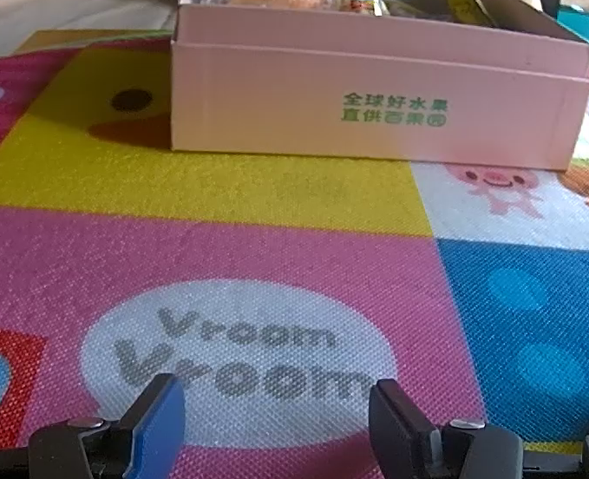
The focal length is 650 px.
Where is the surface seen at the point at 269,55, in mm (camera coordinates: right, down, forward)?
(-10, -77, 267)

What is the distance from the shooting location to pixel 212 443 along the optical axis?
0.16 m

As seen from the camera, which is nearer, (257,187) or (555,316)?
(555,316)

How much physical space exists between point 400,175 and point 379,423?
17.1 cm

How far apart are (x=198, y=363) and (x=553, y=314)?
122 mm

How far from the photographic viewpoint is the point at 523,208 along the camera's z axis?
0.28 m

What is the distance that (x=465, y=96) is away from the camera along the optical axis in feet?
0.94

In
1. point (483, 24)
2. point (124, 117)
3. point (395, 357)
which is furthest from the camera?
point (483, 24)

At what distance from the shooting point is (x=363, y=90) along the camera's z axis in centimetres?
27.9

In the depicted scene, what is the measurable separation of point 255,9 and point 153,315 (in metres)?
0.14

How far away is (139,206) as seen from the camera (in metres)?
0.25

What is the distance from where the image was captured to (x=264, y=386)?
17.6 cm

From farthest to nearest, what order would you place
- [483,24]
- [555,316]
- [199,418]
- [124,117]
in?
[483,24] > [124,117] > [555,316] > [199,418]

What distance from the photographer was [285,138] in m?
0.29

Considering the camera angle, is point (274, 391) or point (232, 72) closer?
point (274, 391)

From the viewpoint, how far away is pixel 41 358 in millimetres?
174

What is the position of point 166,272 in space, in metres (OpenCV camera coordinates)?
(-0.043, 0.011, 0.216)

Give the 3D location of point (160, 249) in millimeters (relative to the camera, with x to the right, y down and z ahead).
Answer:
(-47, 3, 226)

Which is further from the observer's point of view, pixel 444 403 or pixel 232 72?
pixel 232 72

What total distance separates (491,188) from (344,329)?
0.416ft

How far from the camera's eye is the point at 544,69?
0.28 meters

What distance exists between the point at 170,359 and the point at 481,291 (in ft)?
0.36

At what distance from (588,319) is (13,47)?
2.399 feet
